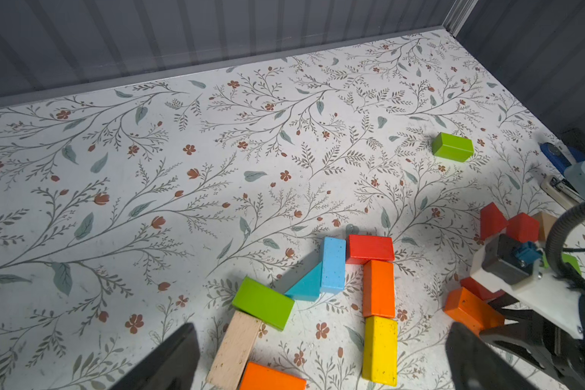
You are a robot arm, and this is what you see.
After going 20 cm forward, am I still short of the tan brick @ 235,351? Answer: no
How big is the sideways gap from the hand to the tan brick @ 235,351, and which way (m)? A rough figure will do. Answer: For the tan brick @ 235,351: 0.08 m left.
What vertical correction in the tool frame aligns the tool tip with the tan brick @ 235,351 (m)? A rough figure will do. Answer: Go 0.15 m down.
